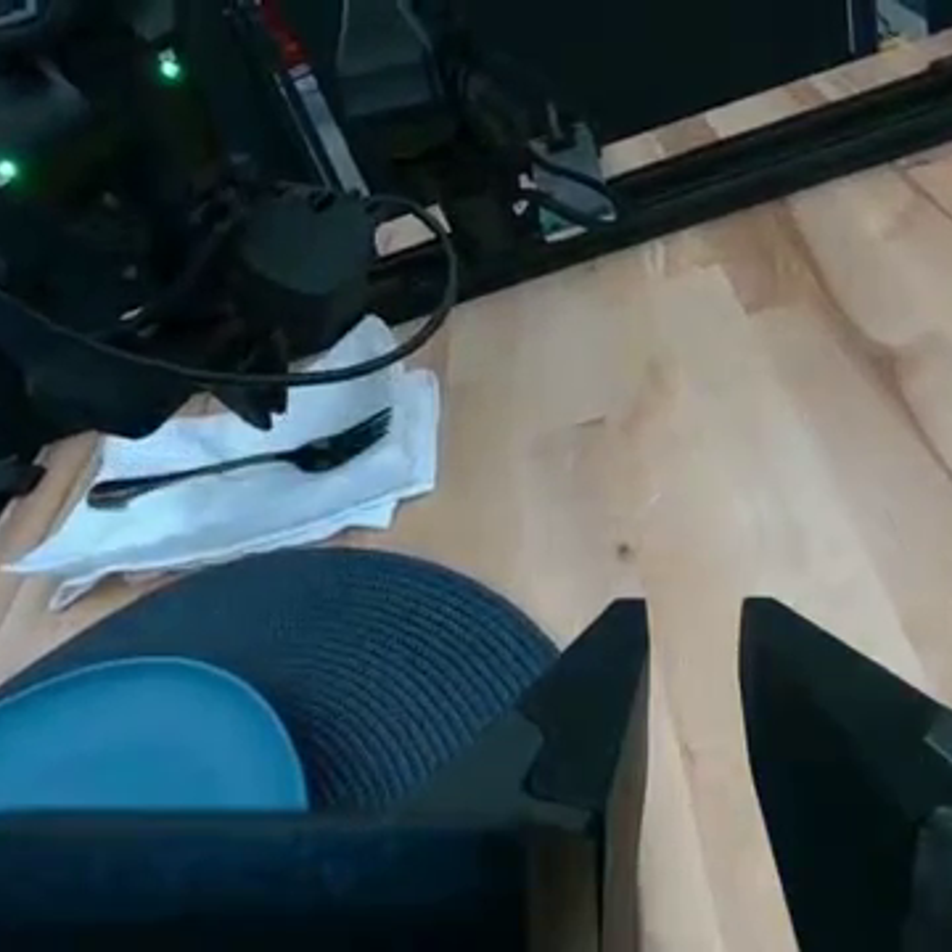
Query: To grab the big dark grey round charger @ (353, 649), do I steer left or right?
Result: left
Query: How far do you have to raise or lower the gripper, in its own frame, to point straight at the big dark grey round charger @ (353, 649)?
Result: 0.144 m down
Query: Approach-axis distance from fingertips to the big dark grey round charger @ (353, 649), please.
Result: 0.225 m
